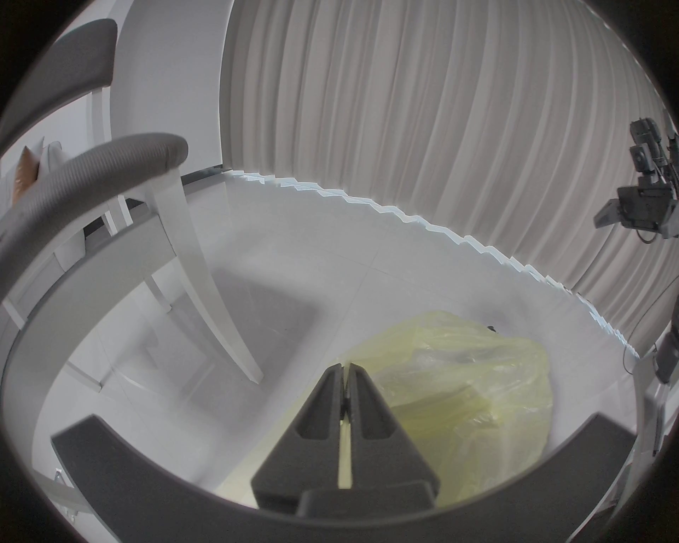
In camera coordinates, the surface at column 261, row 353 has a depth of 41cm.
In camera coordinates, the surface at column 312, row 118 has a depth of 106cm.
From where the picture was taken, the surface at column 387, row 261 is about 77cm away.
